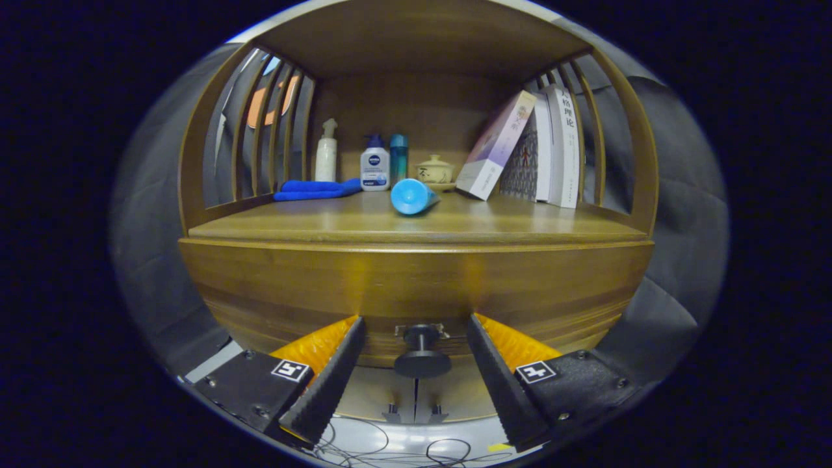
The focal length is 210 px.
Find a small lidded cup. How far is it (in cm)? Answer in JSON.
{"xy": [434, 170], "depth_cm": 36.5}
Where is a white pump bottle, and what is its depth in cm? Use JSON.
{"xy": [326, 155], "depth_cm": 37.5}
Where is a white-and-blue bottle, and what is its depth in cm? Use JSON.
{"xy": [375, 168], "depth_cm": 39.7}
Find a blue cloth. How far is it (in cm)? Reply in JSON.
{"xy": [315, 189], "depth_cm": 31.2}
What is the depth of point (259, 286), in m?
0.12
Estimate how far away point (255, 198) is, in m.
0.25
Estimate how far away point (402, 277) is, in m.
0.12
